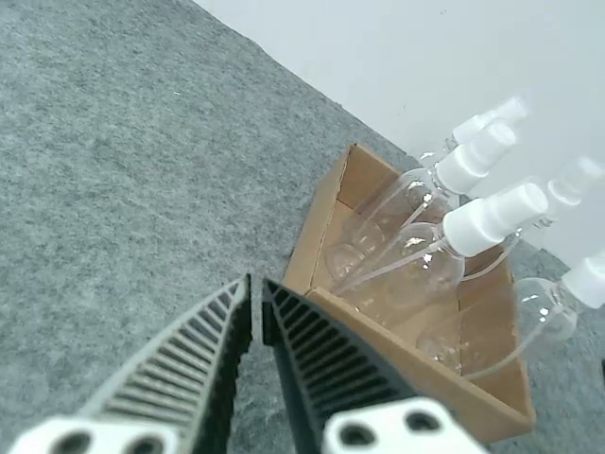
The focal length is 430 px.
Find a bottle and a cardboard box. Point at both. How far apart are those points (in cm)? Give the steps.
Bottle: at (423, 194), depth ≈ 24.3 cm
Cardboard box: at (492, 406), depth ≈ 22.6 cm
Offset in the image plane ≈ 11.7 cm
Depth offset = 24.3 − 22.6 = 1.7 cm
Distance = √(offset in the image plane² + depth offset²) = √(11.7² + 1.7²) = 11.8 cm
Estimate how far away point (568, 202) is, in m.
0.28
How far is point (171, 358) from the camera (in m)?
0.09
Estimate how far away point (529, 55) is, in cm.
38.3
